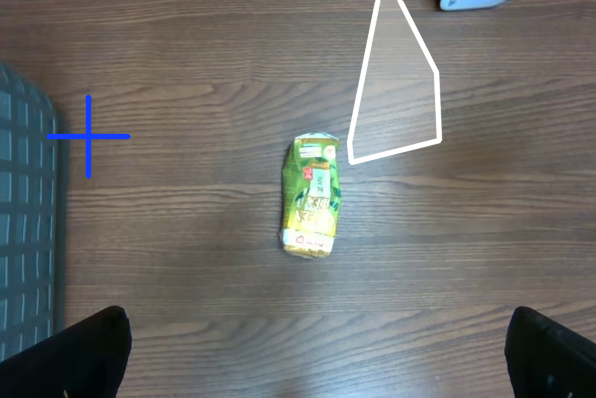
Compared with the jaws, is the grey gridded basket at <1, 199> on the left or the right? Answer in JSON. {"answer": "left"}
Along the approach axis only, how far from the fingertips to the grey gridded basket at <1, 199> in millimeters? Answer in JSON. {"answer_mm": 211}
